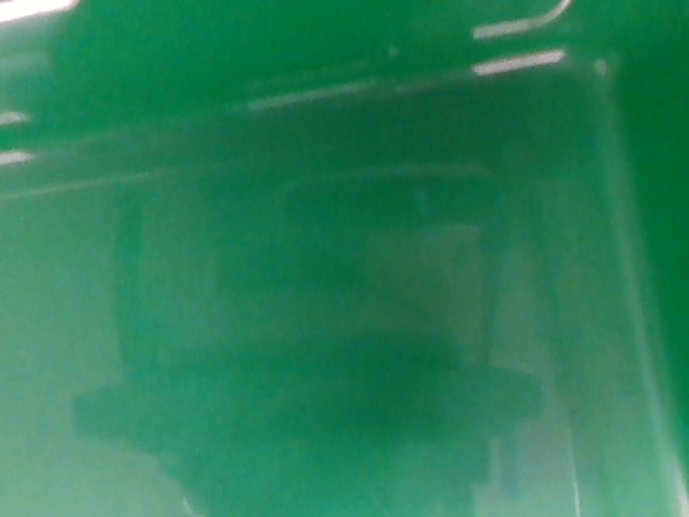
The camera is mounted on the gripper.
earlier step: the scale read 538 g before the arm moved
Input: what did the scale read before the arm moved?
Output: it read 538 g.
Input: The raised ridge located at (311,97) closer than 13 cm to the lens?
Output: Nope.
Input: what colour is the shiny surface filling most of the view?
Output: green
Input: Please report the distance between the lens and pixel (328,23).
Output: Approximately 20.9 cm.
Input: Say the depth of pixel (457,290).
Output: Approximately 21.9 cm.
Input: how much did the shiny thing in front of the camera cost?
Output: i can't tell its price from a photo.
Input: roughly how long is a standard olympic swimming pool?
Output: it's 50 metres long.
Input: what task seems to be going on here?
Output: unclear, just a close-up of a shiny surface
